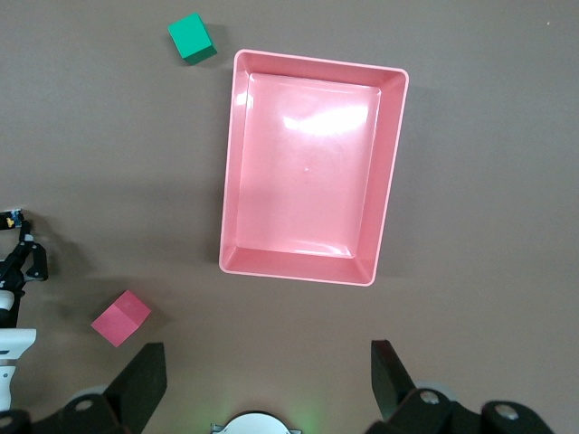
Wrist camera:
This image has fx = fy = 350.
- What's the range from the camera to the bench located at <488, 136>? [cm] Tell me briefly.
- The distance from the camera to the bench located at <488, 136> is 59.1 centimeters.
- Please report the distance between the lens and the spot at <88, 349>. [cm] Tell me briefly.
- Seen from the camera, the spot at <88, 349> lies at a depth of 67.6 centimeters.
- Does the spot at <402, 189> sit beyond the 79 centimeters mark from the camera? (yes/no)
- no
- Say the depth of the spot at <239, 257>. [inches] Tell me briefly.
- The depth of the spot at <239, 257> is 23.3 inches.
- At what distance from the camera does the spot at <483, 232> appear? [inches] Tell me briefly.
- Measured from the camera, the spot at <483, 232> is 24.8 inches away.
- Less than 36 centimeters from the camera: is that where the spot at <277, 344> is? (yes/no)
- no
